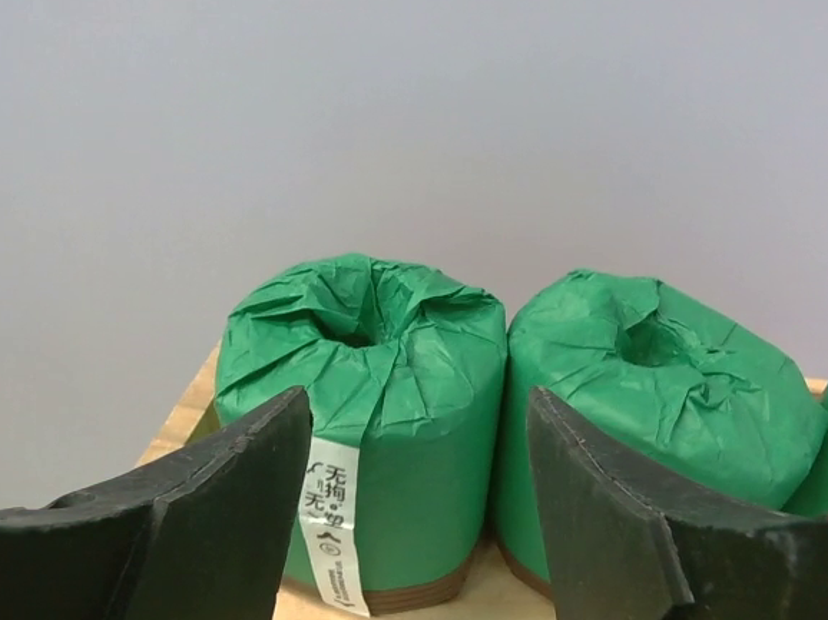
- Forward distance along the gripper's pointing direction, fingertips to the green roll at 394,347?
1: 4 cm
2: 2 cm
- 1: 4 cm
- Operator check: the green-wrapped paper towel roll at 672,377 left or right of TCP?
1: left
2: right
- 2: right
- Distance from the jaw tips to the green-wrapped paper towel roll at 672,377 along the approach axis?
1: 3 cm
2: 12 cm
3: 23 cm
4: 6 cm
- 1: 3 cm
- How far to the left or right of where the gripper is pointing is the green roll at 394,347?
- 1 cm left
